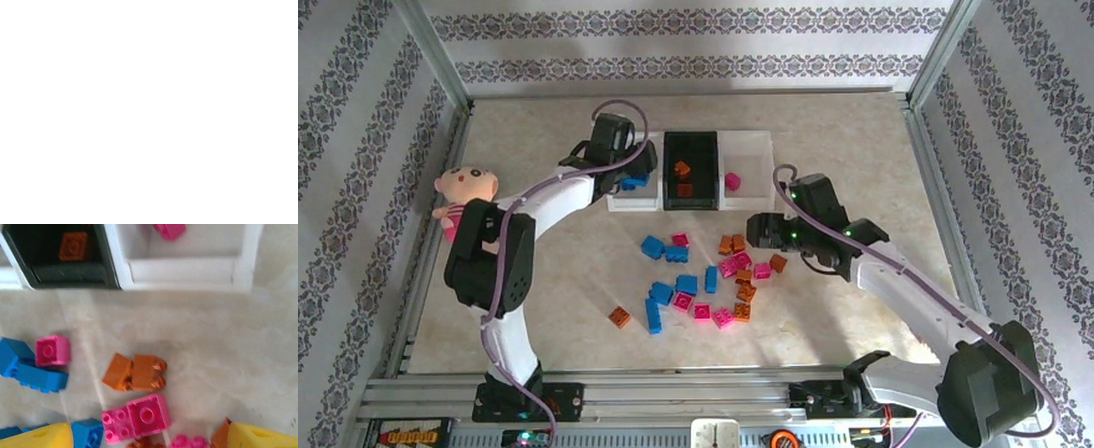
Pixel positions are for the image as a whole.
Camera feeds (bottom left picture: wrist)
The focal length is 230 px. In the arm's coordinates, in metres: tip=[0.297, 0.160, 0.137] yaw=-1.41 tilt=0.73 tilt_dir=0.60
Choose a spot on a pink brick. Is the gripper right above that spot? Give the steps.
Pink brick: at (148, 416)
Where the gripper would land: (198, 412)
Error right in the picture ≈ -0.042 m
Error up in the picture ≈ -0.003 m
Picture right, in the arm's axes = (cos(yaw), sin(yaw)) = (cos(-1.41), sin(-1.41)) = (0.160, -0.987)
Picture up, in the arm's axes = (-sin(yaw), cos(yaw)) = (0.987, 0.160)
Move = error right × picture right + error up × picture up = -0.042 × (0.160, -0.987) + (-0.003) × (0.987, 0.160) = (-0.010, 0.041) m
Goal = tip + move = (0.297, 0.160) + (-0.010, 0.041) = (0.287, 0.201) m
Length of the move = √((-0.010)² + 0.041²) = 0.042 m
Lined up (within 0.02 m)? 0.042 ≥ 0.02, so no
